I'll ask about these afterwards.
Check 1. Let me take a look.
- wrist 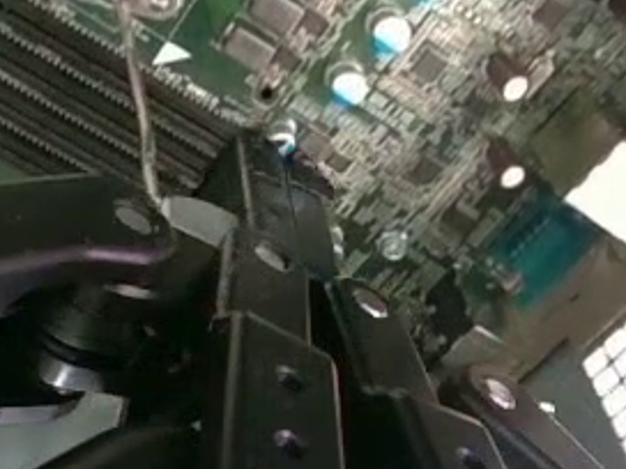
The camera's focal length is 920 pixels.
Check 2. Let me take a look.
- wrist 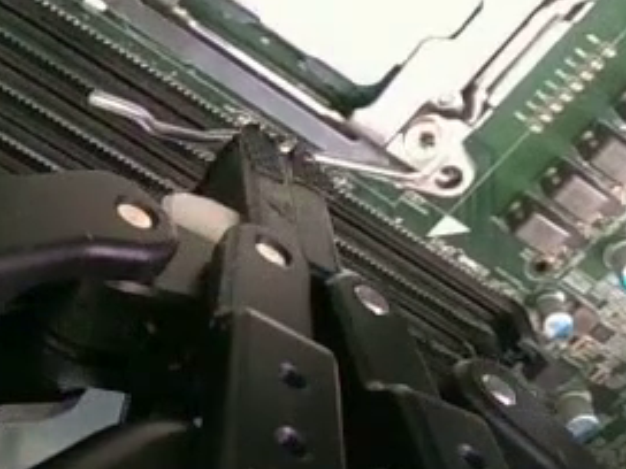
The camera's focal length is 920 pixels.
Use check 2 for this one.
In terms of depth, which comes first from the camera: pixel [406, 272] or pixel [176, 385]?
pixel [176, 385]
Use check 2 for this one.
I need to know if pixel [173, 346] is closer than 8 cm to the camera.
no
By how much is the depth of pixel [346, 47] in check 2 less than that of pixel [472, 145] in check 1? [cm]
5.2 cm
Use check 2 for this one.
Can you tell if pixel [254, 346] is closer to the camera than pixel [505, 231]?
yes
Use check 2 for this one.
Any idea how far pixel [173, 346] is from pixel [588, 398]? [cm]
about 14.5 cm
